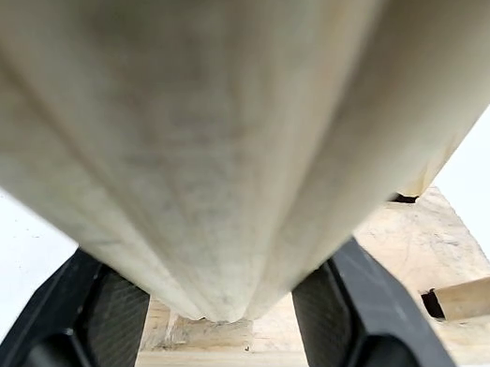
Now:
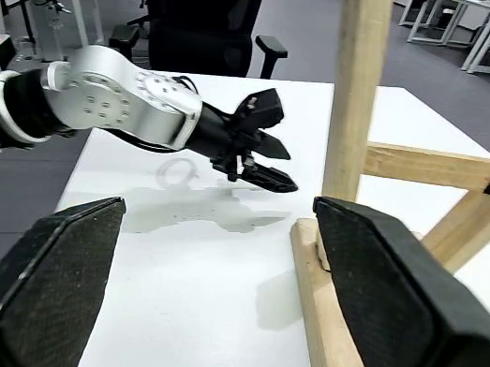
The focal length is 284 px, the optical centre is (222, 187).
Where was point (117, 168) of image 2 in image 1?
hidden
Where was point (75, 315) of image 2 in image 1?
on the gripper
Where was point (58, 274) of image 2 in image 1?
on the gripper
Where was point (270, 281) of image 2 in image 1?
hidden
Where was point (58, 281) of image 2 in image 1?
on the gripper
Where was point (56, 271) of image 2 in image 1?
on the gripper
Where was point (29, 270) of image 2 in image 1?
on the gripper
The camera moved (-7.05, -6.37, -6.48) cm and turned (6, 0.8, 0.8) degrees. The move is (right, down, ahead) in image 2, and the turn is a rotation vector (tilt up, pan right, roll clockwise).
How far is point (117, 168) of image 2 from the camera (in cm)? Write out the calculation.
In image 1: hidden, so can't triangulate
Depth ≈ 39.5 cm
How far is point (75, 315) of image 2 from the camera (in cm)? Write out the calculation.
In image 1: it moves with the camera, so can't triangulate
Depth ≈ 6.9 cm
